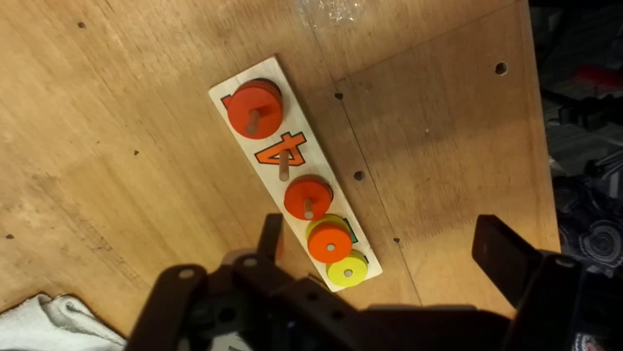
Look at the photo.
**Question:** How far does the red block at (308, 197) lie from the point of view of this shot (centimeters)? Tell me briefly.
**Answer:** Looks like 27.8 centimetres.

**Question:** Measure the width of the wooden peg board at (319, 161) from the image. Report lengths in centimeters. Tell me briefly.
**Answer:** About 5.6 centimetres, judging by the image.

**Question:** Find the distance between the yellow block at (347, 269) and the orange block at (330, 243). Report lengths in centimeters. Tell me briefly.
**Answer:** Straight line: 4.2 centimetres.

